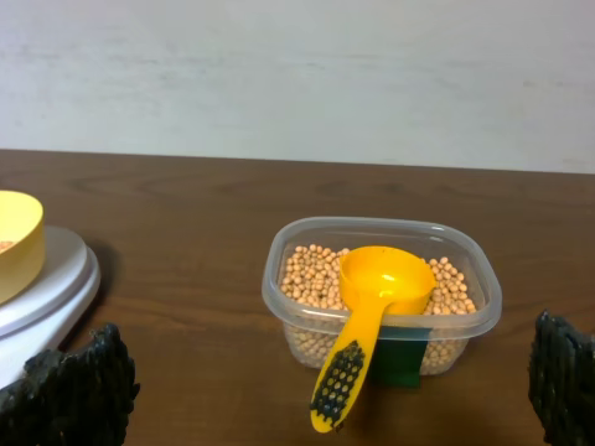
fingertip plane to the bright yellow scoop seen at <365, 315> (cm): 12.0
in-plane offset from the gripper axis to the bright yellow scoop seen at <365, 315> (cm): right: 2.5; down: 7.7
